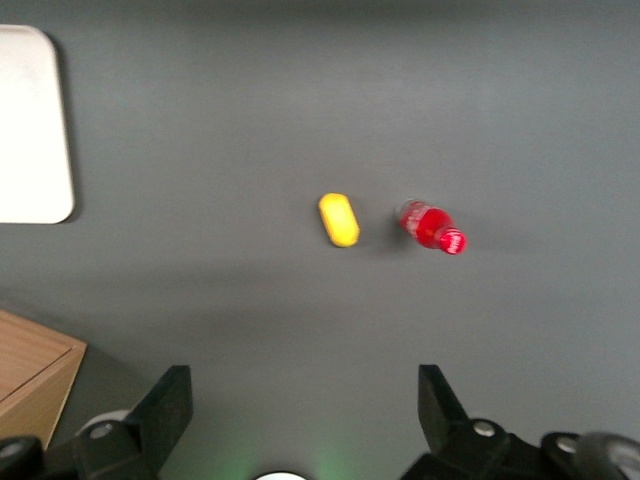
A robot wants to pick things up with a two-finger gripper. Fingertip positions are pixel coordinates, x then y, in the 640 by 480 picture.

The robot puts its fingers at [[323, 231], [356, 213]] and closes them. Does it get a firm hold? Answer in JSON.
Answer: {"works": true}

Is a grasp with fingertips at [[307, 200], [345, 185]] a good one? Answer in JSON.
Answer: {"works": false, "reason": "slips"}

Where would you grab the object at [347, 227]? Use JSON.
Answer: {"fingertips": [[318, 226], [357, 210]]}

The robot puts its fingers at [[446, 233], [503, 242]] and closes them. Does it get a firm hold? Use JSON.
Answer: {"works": false, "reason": "finger_hits_object"}

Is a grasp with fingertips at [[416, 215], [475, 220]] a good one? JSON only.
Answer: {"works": false, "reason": "slips"}

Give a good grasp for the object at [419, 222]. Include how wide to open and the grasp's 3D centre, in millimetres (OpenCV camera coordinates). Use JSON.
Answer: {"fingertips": [[442, 204], [459, 260]], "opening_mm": 70, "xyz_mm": [146, -9, 443]}

